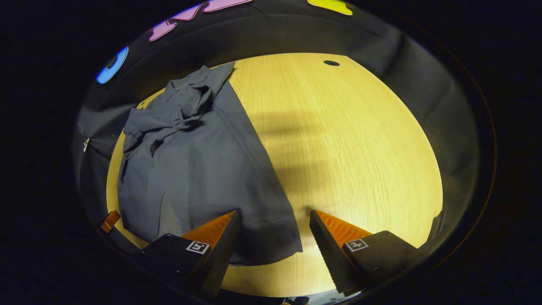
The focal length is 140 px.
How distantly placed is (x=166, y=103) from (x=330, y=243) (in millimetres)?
552

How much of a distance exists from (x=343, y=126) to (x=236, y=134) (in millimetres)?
181

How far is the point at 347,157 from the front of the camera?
17.7 centimetres

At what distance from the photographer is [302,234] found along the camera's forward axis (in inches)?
5.61

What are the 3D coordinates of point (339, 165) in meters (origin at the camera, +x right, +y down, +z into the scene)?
(0.096, 0.016, 0.174)

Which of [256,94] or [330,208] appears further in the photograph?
[256,94]

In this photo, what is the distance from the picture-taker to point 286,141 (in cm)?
20.6

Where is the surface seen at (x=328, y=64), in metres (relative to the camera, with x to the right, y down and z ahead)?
(0.175, -0.322, 0.302)

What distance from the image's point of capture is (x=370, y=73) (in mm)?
269

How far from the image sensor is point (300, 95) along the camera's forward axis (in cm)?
24.7

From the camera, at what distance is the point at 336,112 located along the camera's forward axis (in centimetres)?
21.6

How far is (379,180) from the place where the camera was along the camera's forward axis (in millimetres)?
151

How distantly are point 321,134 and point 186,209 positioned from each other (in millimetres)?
253

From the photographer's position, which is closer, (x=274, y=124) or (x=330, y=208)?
(x=330, y=208)

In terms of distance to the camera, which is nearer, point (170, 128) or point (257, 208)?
point (257, 208)

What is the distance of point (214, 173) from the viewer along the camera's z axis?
0.191 m

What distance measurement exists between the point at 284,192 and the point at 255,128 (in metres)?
0.129
